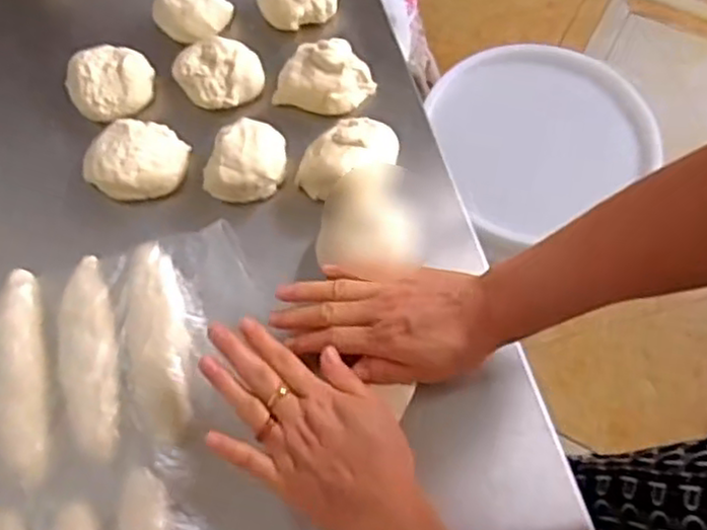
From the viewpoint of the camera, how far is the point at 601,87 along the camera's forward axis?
1.068 meters

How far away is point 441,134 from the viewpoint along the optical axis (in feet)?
3.366

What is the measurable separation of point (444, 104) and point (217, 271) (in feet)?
1.887

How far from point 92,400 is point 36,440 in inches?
1.74

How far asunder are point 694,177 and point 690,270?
0.063 m

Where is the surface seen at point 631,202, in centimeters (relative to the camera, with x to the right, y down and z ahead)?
(16.7, -3.9, 43.0)

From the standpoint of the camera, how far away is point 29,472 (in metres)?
0.506

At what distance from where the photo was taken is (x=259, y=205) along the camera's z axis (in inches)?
24.26

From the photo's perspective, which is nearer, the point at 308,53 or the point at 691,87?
the point at 308,53

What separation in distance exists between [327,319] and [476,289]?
111mm

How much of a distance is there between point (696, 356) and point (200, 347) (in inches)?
39.39

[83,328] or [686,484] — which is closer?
[83,328]

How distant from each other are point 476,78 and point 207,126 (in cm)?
52.7

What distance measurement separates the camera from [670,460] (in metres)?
0.709

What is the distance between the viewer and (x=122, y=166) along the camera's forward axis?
0.599 metres

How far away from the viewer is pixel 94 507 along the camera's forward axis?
0.501 metres

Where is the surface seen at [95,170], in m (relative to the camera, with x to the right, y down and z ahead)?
(-0.220, -0.082, 0.603)

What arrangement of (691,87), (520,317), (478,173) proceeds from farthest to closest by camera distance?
(691,87)
(478,173)
(520,317)

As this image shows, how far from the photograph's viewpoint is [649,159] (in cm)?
103.4

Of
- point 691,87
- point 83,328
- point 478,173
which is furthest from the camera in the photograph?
point 691,87

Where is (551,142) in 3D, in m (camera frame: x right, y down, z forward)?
(0.288, -0.181, 1.032)

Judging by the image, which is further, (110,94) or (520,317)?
(110,94)

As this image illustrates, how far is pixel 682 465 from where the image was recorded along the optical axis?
2.252 ft
